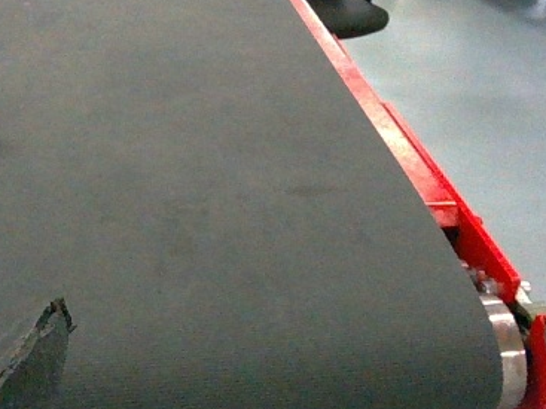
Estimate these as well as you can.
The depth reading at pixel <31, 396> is 3.4 in.
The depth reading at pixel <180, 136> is 25.0 in.
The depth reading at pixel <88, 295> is 16.7 in.
